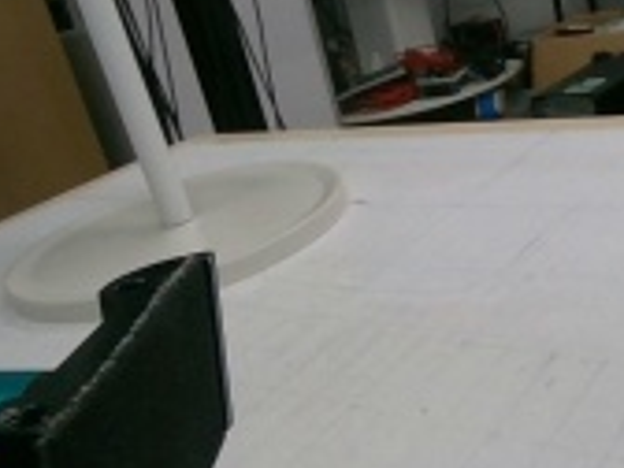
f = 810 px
Which is the more distant of pixel (13, 161) and pixel (154, 414)?
=> pixel (13, 161)
Which is the more distant of pixel (98, 109) and pixel (280, 265)?
=> pixel (98, 109)
Which is the more distant of pixel (477, 87) and pixel (510, 250)?
=> pixel (477, 87)
